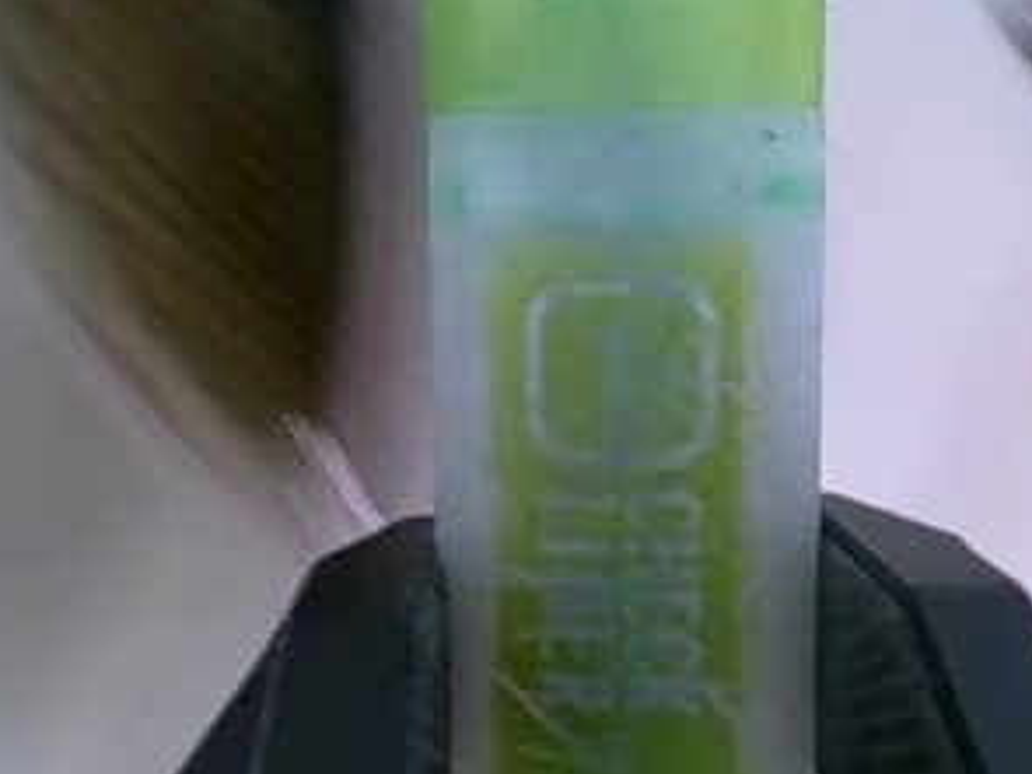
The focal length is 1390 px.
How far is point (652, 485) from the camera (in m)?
0.086
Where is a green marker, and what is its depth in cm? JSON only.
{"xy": [624, 229], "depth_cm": 8.5}
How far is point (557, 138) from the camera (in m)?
0.085
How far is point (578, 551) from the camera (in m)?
0.087
